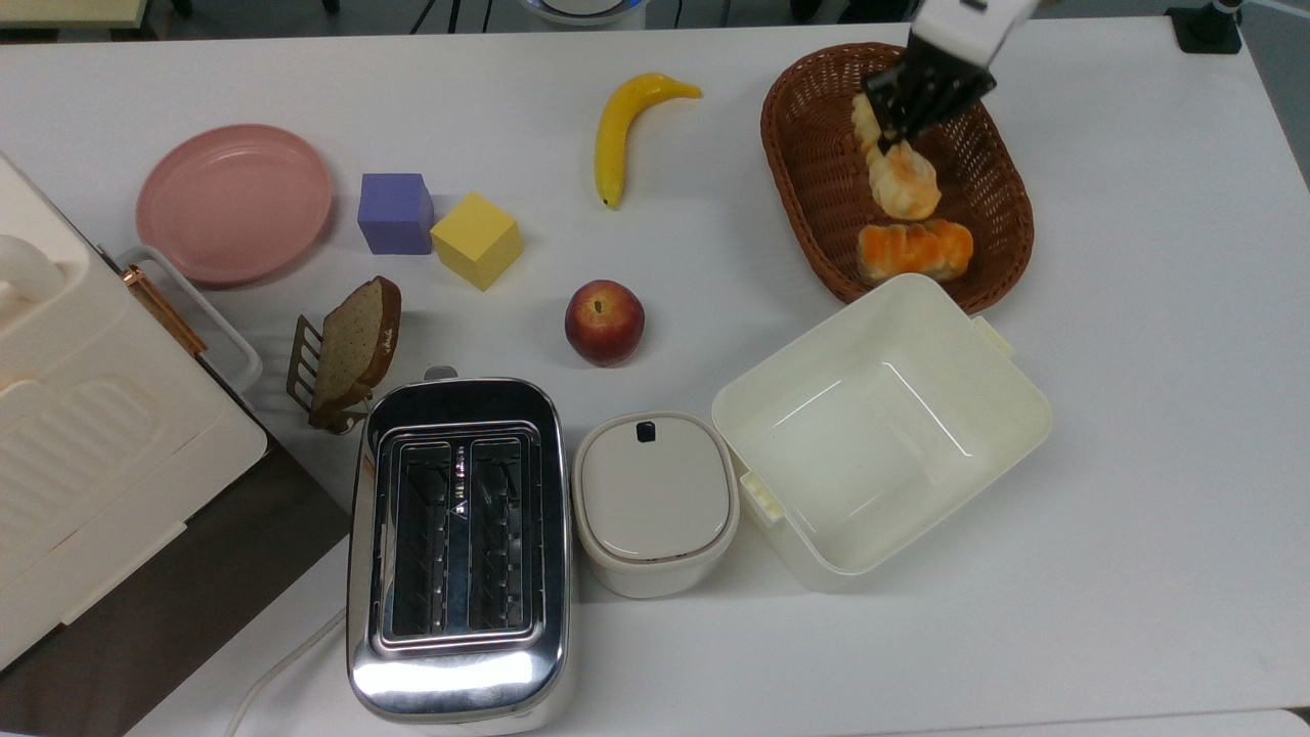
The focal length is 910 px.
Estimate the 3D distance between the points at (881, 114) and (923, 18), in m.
0.142
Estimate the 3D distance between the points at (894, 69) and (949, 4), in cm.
11.7
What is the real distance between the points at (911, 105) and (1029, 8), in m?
0.141
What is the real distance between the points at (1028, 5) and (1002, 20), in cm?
3.3
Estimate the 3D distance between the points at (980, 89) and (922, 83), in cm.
7.0
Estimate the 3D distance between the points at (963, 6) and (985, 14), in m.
0.017
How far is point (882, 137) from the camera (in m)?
0.880
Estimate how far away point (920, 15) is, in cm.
68.6
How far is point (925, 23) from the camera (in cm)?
68.7
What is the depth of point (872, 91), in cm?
80.3
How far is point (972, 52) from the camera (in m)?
0.686
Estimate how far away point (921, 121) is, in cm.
85.2
